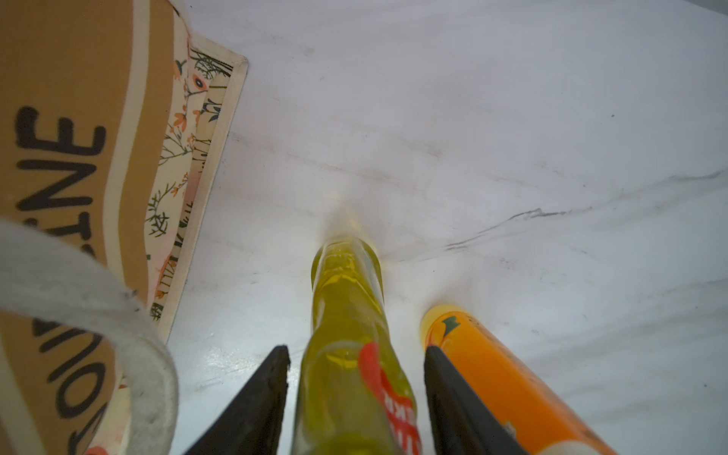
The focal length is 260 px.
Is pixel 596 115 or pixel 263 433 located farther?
pixel 596 115

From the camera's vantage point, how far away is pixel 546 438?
0.099 meters

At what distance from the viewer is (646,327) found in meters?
0.241

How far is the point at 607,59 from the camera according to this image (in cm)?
23.4

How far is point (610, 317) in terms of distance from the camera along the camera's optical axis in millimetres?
239

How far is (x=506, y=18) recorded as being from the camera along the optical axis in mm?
229

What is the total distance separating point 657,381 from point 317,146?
0.380 meters

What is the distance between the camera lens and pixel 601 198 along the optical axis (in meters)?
0.236

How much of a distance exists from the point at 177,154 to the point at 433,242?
206 mm

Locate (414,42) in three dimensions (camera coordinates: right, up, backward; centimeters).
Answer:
(5.2, 14.5, -22.6)

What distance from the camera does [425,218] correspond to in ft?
0.754

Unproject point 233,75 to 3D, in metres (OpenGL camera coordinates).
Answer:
(-0.105, 0.114, -0.218)

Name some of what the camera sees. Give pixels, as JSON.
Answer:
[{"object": "olive-green bottle", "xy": [345, 315]}]

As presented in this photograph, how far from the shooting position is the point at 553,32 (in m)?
0.231

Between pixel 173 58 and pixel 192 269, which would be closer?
pixel 173 58

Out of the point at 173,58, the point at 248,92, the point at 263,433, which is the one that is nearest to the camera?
the point at 263,433

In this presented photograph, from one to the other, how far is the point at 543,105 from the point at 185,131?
0.970 ft

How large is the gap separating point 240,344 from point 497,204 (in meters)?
0.259
